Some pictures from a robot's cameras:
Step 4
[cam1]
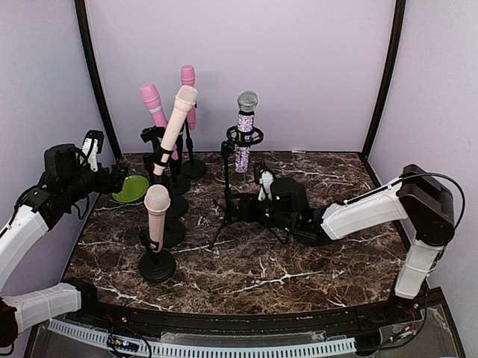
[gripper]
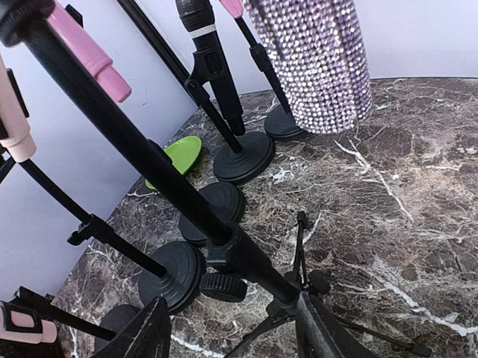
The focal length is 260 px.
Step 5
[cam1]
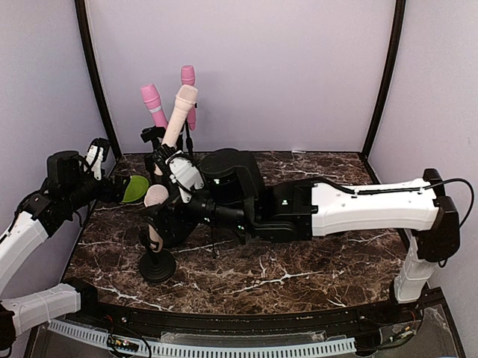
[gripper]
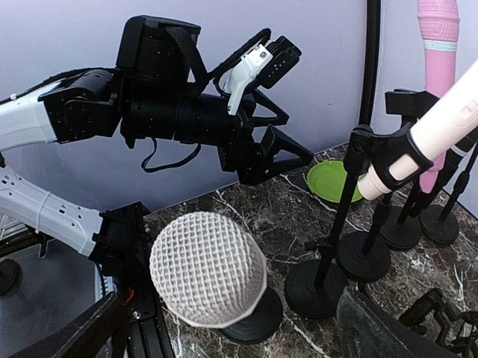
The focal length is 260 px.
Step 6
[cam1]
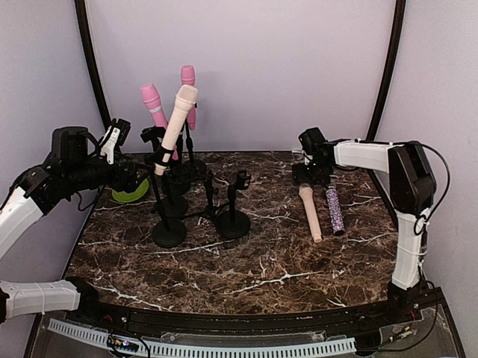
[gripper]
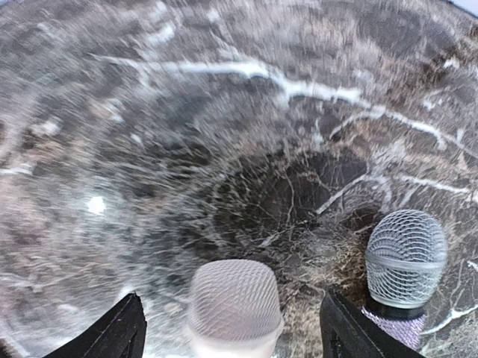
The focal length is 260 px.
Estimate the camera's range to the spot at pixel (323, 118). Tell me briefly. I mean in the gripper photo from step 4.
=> Approximately 3.5 inches.
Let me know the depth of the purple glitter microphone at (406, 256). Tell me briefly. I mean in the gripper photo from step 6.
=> Roughly 4.0 inches from the viewpoint.
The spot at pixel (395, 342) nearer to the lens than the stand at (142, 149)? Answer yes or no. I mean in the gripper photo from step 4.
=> No
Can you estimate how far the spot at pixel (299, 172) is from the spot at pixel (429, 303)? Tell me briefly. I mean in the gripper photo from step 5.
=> 19.0 inches or so.
